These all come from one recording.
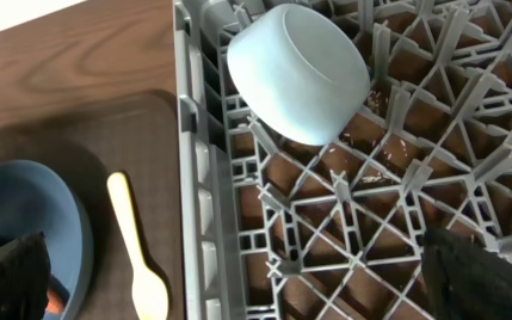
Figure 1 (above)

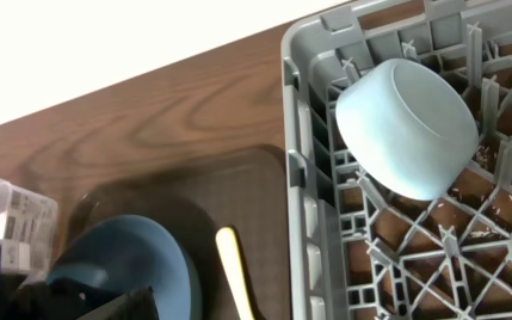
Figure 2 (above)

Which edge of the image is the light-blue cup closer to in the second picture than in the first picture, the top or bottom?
Bottom.
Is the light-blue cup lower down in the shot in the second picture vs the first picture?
Yes.
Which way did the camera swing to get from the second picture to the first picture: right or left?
Right.
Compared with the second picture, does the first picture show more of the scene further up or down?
Down.
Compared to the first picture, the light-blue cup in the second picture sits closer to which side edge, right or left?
Right.
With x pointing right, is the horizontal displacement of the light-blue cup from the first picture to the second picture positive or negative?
Positive.
